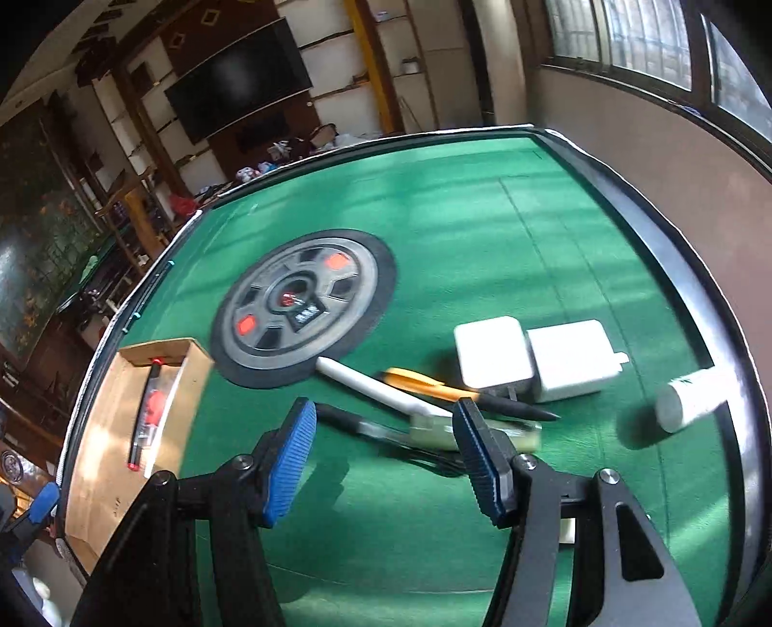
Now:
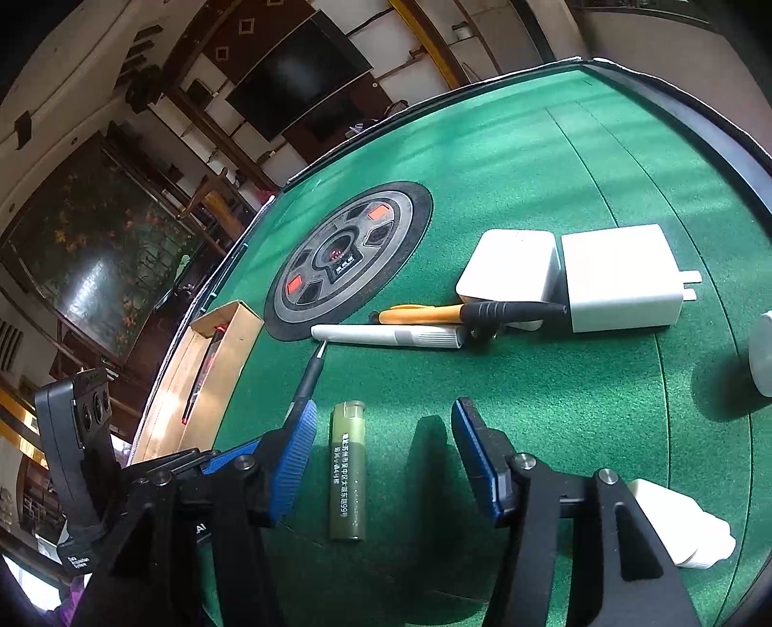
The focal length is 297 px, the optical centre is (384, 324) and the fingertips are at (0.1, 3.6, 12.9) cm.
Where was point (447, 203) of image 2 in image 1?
[410, 266]
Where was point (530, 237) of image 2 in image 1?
[502, 327]
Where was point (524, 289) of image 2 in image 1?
[506, 370]
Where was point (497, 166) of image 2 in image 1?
[457, 235]
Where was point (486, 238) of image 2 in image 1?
[468, 327]
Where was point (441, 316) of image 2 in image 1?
[448, 395]
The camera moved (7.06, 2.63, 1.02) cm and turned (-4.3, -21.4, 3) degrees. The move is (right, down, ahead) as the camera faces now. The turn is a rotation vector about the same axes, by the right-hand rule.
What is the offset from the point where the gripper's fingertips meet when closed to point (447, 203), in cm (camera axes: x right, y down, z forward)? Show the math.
In image 1: (410, 266)
Lens distortion: small
Corrected for the turn = (410, 266) rotated by (4.3, 21.4, -3) degrees = (529, 230)
Shift in x = 529 - 447 = 82 px
Pixels from centre = 529 - 384 = 145 px
Depth = (focal length × move right - pixels from centre × move ahead) / shift = (297 × 7.06 - 145 × 1.02) / 82 = (2096.82 - 147.9) / 82 = 1948.92 / 82 = 23.8 cm
Right of the camera ≈ 5.4 cm
Down from the camera ≈ -10.5 cm
From the fingertips = (right, down, depth) - fingertips = (5.4, -10.5, 23.8) - (0.1, 3.6, 12.9) = (5.3, -14.1, 10.9) cm
Between the fingers? no
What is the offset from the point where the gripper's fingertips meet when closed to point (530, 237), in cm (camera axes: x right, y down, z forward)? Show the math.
In image 1: (502, 327)
Lens distortion: large, but it has little effect on this depth
Corrected for the turn = (502, 327) rotated by (4.3, 21.4, -3) degrees = (662, 291)
Shift in x = 662 - 530 = 132 px
Pixels from centre = 662 - 384 = 278 px
Depth = (focal length × move right - pixels from centre × move ahead) / shift = (297 × 7.06 - 278 × 1.02) / 132 = (2096.82 - 283.56) / 132 = 1813.26 / 132 = 13.7 cm
Right of the camera ≈ 7.5 cm
Down from the camera ≈ -4.6 cm
From the fingertips = (right, down, depth) - fingertips = (7.5, -4.6, 13.7) - (0.1, 3.6, 12.9) = (7.4, -8.2, 0.8) cm
Between the fingers? no
